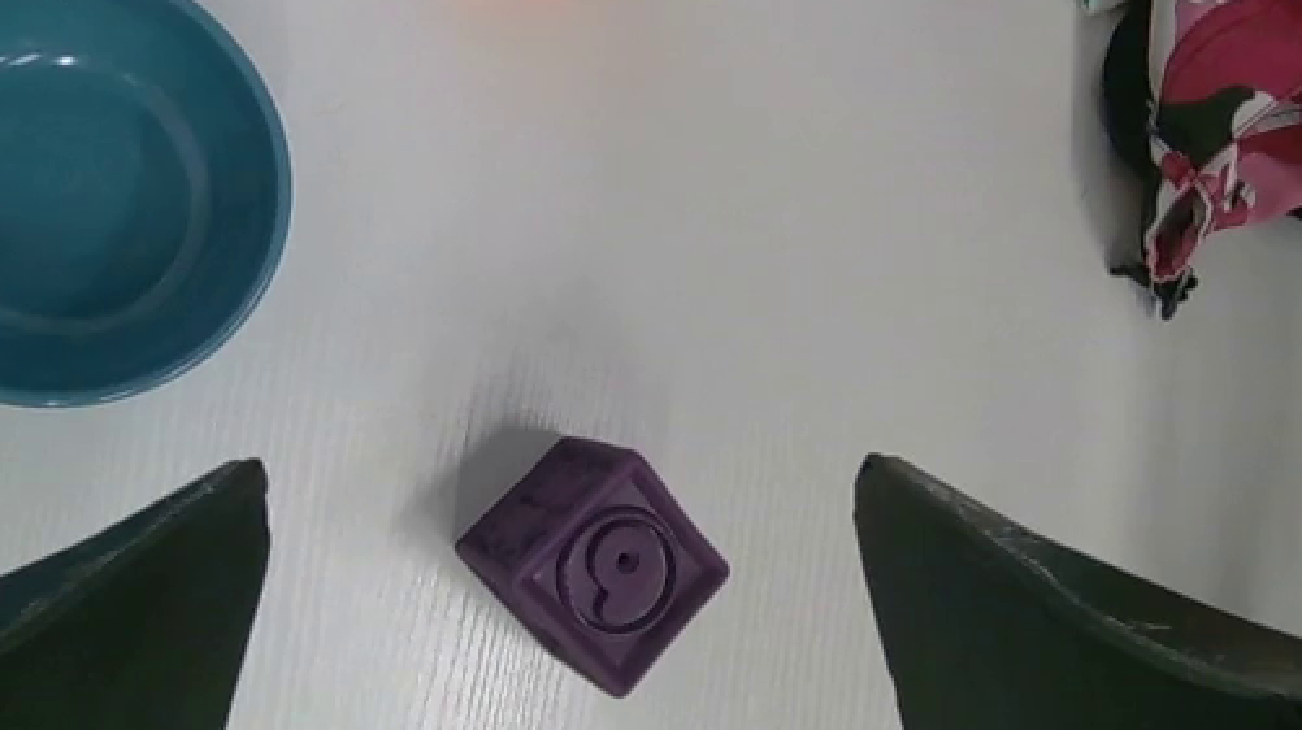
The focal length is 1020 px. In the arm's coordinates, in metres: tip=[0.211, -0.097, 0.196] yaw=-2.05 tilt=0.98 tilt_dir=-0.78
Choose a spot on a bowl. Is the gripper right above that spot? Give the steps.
Bowl: at (32, 157)
Spot straight below the gripper: (322, 443)
Offset right in the picture ≈ -0.083 m
Offset up in the picture ≈ 0.082 m
Picture right, in the arm's axes = (cos(yaw), sin(yaw)) = (cos(-2.05), sin(-2.05)) = (-0.461, -0.887)
Picture up, in the arm's axes = (-sin(yaw), cos(yaw)) = (0.887, -0.461)
Move = offset right × picture right + offset up × picture up = -0.083 × (-0.461, -0.887) + 0.082 × (0.887, -0.461) = (0.111, 0.036) m
New position = tip + move = (0.211, -0.097) + (0.111, 0.036) = (0.322, -0.061) m
Length of the move = √(0.111² + 0.036²) = 0.117 m
Lined up (within 0.02 m)? 0.117 ≥ 0.02, so no
